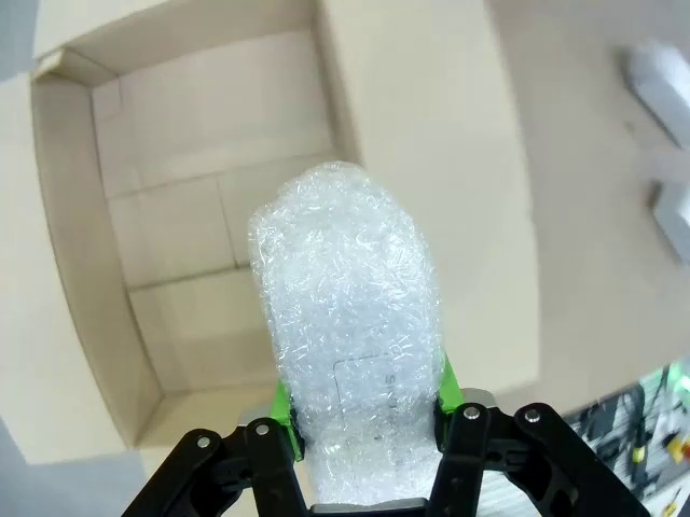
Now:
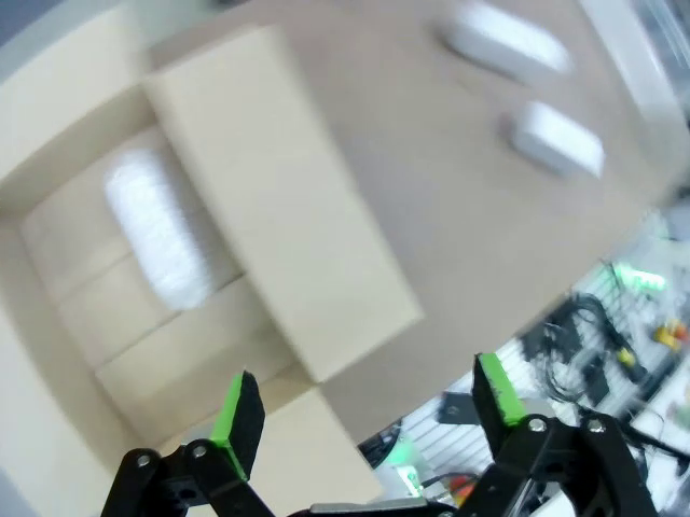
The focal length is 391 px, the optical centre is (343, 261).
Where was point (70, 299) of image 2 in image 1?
[127, 200]
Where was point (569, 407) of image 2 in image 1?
hidden
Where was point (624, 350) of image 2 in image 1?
[642, 449]
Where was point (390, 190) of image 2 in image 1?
[536, 216]
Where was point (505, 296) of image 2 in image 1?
[587, 367]
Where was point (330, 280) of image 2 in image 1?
[465, 305]
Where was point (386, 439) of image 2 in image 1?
hidden
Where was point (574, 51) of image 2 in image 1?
out of view
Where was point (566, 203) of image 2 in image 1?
[673, 296]
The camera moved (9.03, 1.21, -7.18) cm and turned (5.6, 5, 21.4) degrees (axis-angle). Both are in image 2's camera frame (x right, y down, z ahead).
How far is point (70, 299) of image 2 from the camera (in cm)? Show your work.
Same point in image 1: (127, 200)
Lens distortion: too large to triangulate
Estimated depth: about 39.9 cm
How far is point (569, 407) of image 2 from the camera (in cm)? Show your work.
Same point in image 1: hidden, so can't triangulate
Estimated depth: about 73.7 cm
